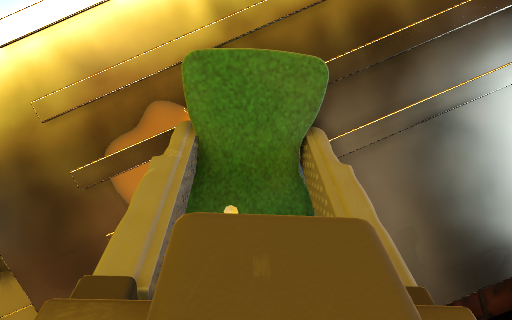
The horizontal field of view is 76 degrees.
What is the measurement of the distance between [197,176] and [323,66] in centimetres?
7.5

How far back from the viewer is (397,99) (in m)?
0.18

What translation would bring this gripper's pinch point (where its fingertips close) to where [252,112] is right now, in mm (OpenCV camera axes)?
(1, -10, -22)

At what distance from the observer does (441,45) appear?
178mm

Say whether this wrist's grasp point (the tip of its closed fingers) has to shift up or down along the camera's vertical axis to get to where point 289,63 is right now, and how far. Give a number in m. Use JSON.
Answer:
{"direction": "up", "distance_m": 0.031}

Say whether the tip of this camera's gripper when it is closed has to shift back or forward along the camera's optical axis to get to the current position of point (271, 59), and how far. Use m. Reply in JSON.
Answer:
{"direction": "back", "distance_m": 0.027}

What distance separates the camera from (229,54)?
140 millimetres

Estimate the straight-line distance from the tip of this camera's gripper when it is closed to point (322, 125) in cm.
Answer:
4.3

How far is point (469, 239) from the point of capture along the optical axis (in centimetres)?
20.3

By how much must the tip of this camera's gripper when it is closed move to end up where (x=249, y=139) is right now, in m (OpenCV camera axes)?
(0.000, 0.001, -0.020)

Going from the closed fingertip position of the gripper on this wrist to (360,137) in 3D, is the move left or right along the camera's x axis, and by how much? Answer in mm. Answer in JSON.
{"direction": "right", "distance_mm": 61}

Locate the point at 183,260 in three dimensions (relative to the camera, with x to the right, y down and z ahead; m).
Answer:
(-0.009, 0.013, 0.042)

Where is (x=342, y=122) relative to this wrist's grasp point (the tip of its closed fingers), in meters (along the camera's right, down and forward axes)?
(0.051, -0.010, 0.014)

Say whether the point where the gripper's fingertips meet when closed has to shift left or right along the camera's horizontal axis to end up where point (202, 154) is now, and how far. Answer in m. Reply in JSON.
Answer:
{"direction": "left", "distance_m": 0.022}

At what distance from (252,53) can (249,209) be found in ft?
0.23

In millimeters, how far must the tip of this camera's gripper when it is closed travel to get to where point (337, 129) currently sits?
51

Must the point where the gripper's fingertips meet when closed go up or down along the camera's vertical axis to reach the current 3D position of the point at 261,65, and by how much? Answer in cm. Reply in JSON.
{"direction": "up", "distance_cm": 3.0}

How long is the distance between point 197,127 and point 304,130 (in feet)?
0.16

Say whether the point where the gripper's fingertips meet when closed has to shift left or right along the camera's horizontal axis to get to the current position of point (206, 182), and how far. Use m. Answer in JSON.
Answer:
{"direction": "left", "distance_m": 0.020}

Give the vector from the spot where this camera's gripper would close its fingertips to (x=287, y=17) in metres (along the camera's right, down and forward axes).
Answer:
(0.019, -0.063, 0.001)
